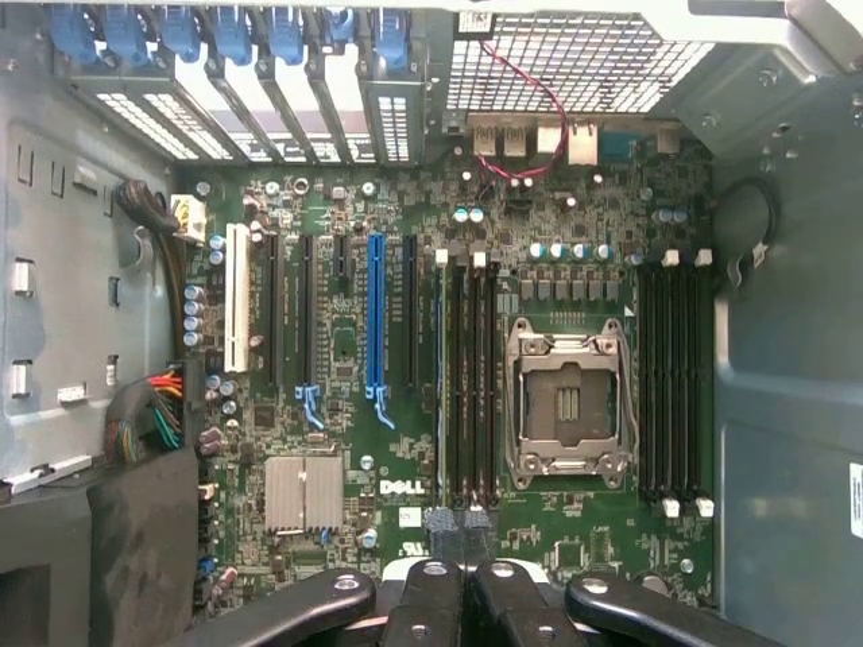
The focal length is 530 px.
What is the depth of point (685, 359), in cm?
32.9
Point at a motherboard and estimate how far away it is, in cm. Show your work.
Pixel: (445, 336)
Edge pixels: (208, 377), (709, 370)
Size in pixels = √((709 - 208)² + (377 - 370)²) = 501 px
Real size ≈ 30.7 cm
Depth = focal length · real size / size in pixels = 530 · 30.7 / 501 = 32.5 cm
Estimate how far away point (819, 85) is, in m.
0.21
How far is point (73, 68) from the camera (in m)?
0.22
